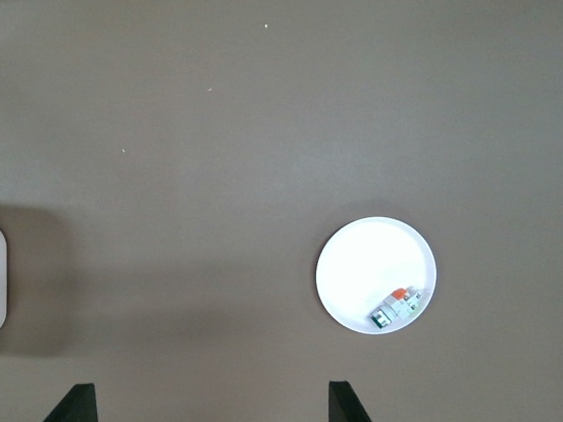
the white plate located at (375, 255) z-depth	62.0 cm
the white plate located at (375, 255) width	18.4 cm
